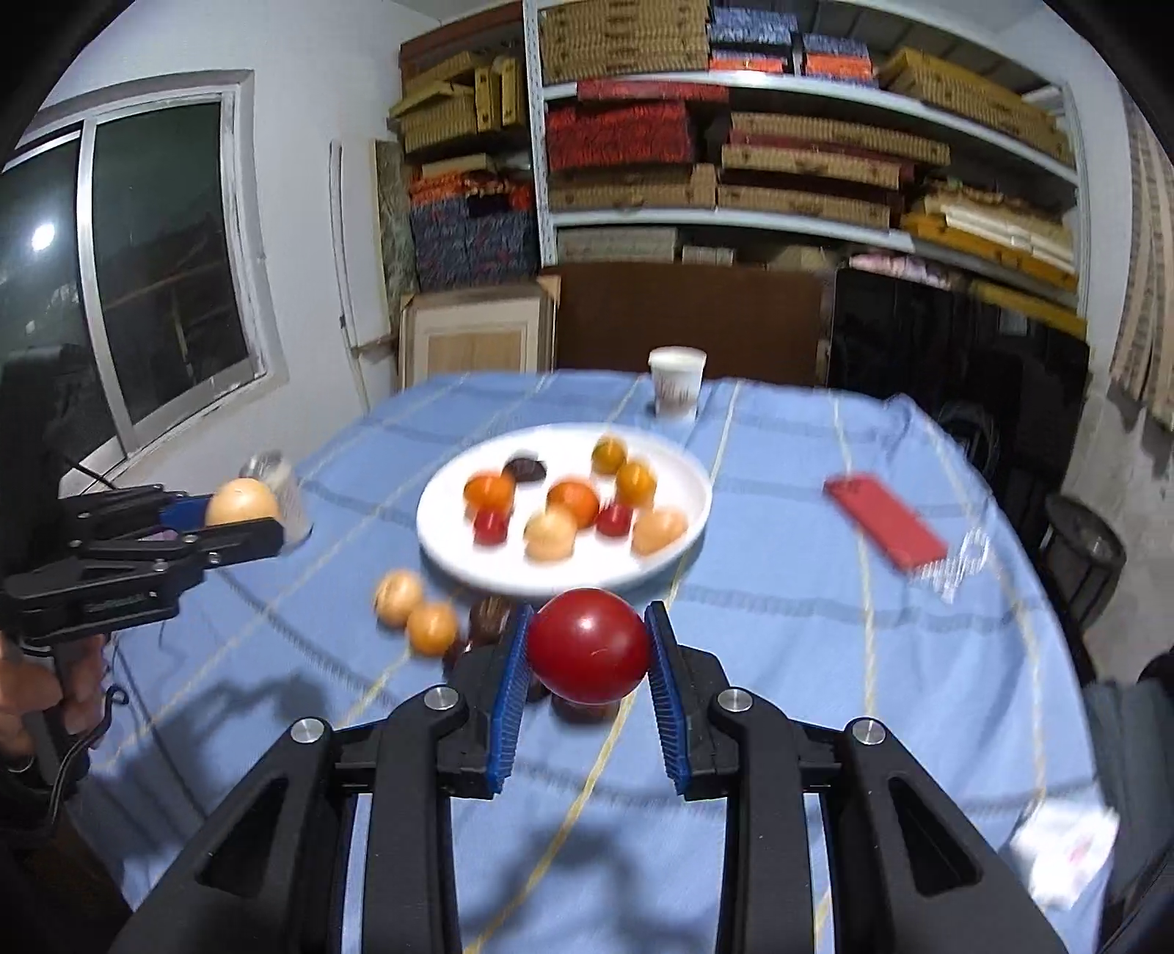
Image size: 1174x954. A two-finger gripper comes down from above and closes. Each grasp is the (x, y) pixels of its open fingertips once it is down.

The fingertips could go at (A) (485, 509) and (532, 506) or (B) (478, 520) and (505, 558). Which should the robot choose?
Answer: B

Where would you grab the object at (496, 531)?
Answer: [[462, 539], [523, 536]]

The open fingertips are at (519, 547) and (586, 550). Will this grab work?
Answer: Yes

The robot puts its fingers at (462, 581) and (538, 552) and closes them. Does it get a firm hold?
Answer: No

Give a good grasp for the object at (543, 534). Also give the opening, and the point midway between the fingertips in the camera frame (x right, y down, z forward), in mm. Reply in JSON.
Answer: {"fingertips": [[514, 562], [587, 533]], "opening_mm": 65, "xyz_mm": [-30, 37, 357]}

